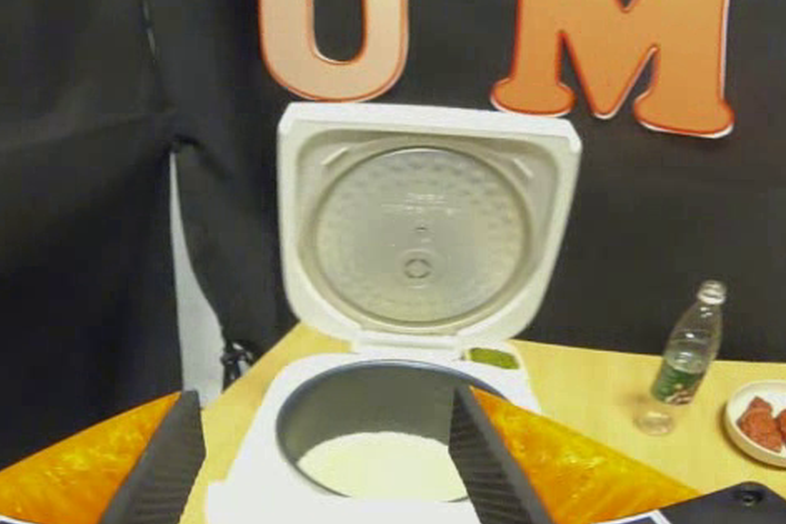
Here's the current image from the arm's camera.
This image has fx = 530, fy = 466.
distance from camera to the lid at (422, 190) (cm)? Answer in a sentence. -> Along the camera's viewing axis, the lid at (422, 190) is 42.8 cm out.
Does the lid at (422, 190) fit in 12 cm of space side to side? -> No
